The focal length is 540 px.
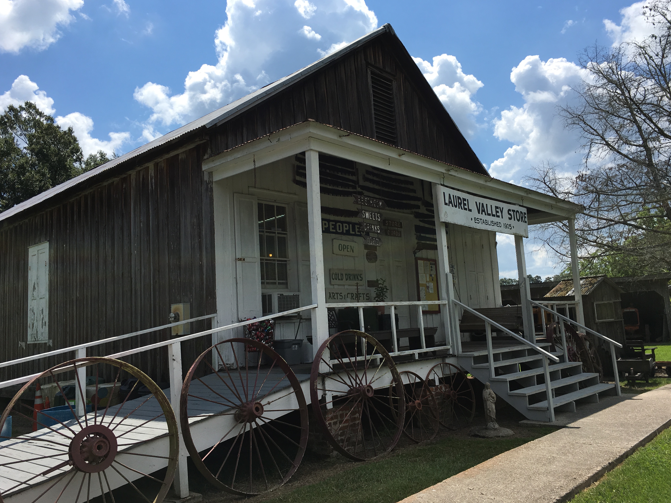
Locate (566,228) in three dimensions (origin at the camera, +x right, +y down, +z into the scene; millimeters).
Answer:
(7465, -755, 17482)

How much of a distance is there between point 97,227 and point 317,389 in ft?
18.8

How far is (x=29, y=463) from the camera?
4242 mm

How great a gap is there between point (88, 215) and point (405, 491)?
7628 millimetres

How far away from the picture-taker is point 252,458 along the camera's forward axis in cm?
646

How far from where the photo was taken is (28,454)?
4.50 meters

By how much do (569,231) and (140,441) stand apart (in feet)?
31.7

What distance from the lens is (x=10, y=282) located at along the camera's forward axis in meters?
12.0

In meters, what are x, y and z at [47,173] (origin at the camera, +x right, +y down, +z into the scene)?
(-13.88, -3.78, 25.99)

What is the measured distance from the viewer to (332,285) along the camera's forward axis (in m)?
9.28

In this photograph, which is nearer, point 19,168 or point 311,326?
point 311,326

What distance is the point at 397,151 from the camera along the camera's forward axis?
729 cm

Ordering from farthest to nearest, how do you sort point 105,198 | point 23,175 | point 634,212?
point 23,175
point 634,212
point 105,198

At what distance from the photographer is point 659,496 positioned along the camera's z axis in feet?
14.6

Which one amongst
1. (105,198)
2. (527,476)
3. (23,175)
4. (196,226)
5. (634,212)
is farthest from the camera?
(23,175)

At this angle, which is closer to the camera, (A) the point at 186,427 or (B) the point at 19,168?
(A) the point at 186,427

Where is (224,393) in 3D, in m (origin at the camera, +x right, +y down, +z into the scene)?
(-1.17, 1.49, 5.68)

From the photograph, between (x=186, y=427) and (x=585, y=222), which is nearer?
(x=186, y=427)

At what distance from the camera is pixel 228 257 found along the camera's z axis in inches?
292

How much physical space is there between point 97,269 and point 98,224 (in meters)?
0.79

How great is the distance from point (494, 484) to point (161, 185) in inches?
245

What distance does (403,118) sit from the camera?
10.6 m

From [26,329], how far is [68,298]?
216cm
